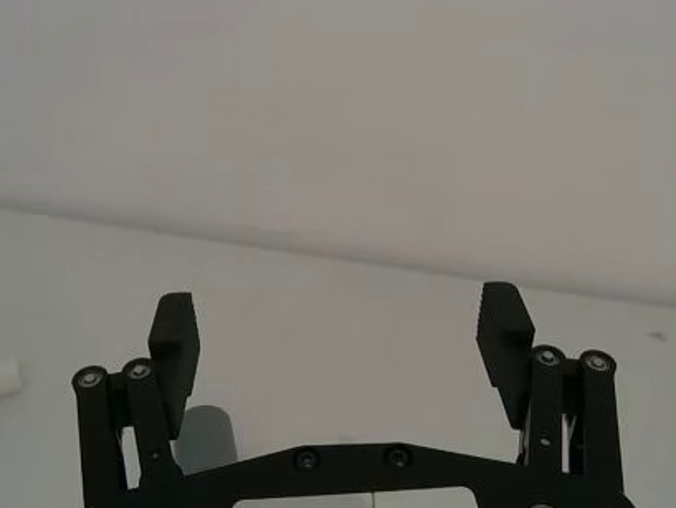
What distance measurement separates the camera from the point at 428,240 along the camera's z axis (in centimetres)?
43.4

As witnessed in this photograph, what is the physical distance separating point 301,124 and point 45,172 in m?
0.196

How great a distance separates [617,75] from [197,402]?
28.4cm

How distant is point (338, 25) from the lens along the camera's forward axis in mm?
370

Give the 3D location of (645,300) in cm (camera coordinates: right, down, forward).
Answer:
(19.9, 3.0, 42.6)

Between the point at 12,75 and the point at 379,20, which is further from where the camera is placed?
the point at 12,75

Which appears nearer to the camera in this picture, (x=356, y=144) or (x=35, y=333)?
(x=35, y=333)

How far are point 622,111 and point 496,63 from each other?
0.076 meters

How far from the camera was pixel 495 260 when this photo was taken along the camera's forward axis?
1.421 feet

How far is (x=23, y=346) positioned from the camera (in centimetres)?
34.3

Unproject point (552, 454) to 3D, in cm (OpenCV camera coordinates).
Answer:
(4.2, 3.9, 12.8)

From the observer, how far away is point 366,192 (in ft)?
1.390

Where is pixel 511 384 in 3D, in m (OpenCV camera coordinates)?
(0.040, 0.030, 0.152)

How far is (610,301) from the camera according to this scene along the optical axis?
0.415m

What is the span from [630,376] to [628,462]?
0.063m

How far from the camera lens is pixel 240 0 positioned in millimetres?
372

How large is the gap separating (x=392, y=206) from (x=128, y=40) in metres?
0.197

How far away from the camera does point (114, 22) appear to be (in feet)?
1.290

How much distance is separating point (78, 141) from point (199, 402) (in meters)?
0.224

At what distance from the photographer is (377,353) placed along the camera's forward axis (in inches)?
14.04
